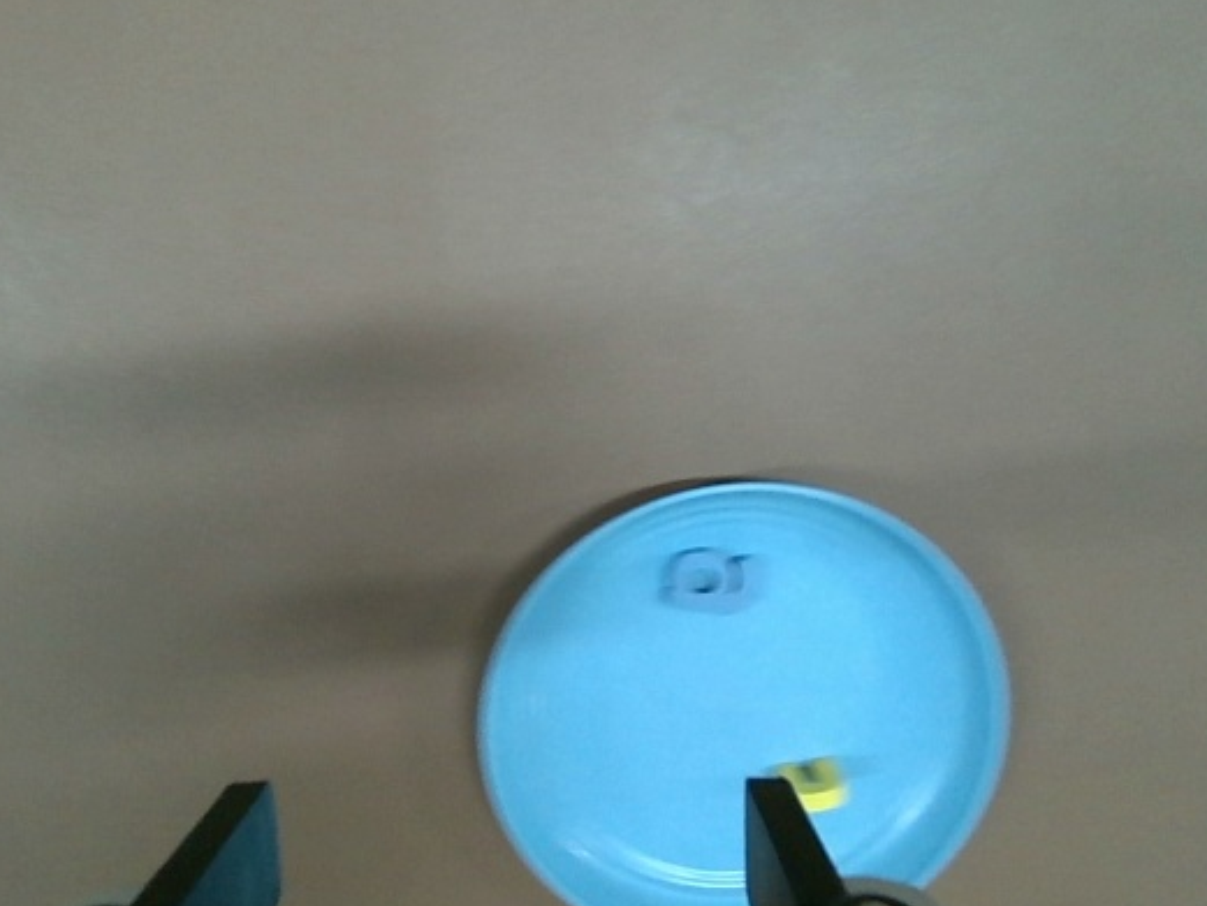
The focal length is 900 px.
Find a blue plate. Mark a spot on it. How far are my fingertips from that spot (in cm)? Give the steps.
Where the fingertips would meet: at (511, 800), depth ≈ 16.4 cm
Blue plate: at (737, 631), depth ≈ 35.4 cm
Ahead = object depth - fingertip depth = 35.4 - 16.4 = 19.0 cm
Right of the fingertips ≈ 7.7 cm
Down from the fingertips ≈ 0.2 cm
Total distance = √(ahead² + right² + down²) = √(19.0² + 7.7² + 0.2²) = 20.5 cm
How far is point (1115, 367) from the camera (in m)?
0.332
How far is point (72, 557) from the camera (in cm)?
35.1
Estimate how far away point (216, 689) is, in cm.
36.3
